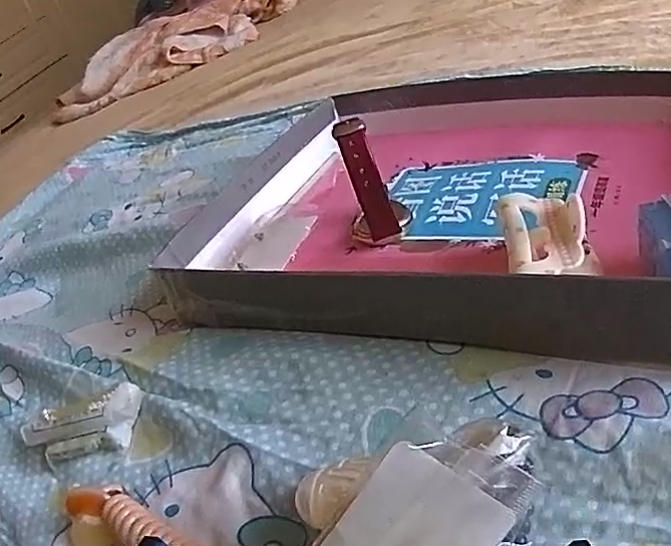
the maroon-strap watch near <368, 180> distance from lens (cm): 30.0
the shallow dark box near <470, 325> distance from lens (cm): 24.5
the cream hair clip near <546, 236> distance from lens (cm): 25.1
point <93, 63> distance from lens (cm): 113.3
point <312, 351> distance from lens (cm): 27.8
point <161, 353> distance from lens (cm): 32.5
